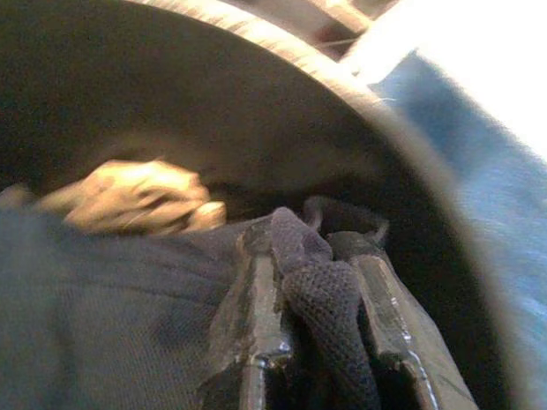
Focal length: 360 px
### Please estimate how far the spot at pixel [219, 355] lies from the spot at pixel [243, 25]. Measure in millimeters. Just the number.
127

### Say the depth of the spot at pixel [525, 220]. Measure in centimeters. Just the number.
25.5

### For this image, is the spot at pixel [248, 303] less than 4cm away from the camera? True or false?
false

